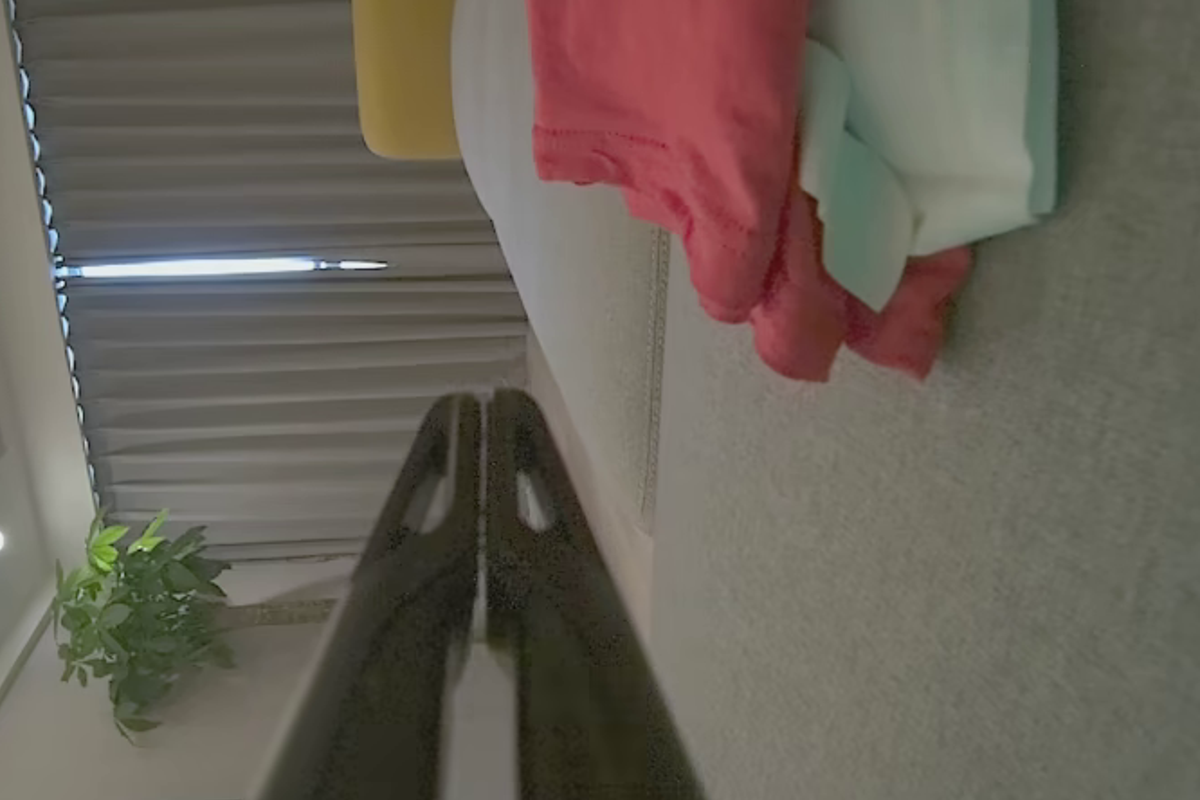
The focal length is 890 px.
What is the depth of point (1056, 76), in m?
0.150
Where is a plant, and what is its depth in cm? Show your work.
Position in the image: (141, 599)
Edges: (66, 631), (216, 618)
Size in pixels = √((216 - 66)² + (631 - 618)²) = 151 px
Physical size ≈ 56.1 cm
Depth = focal length · physical size / size in pixels = 890 · 56.1 / 151 = 330.7 cm
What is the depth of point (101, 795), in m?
3.024
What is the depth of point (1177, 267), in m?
0.130
